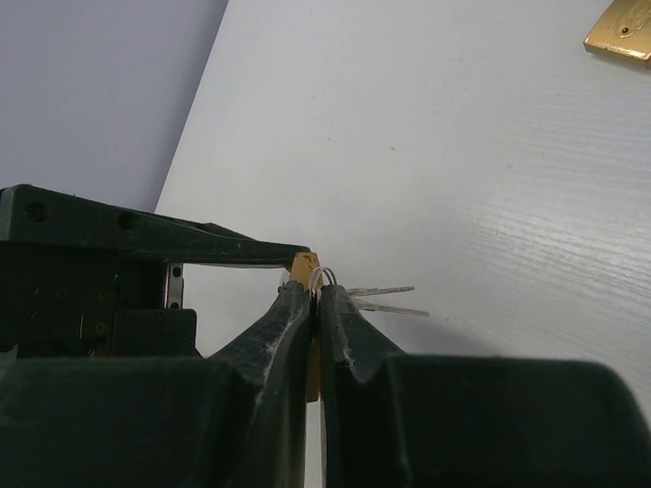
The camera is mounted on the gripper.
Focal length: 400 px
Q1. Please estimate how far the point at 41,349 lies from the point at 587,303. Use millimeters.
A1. 271 millimeters

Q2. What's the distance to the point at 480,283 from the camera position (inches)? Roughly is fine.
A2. 11 inches

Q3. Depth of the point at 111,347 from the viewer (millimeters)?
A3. 183 millimeters

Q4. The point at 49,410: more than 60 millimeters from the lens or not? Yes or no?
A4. No

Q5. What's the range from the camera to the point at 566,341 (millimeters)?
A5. 224 millimeters

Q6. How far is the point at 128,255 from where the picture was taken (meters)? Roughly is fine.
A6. 0.17 meters

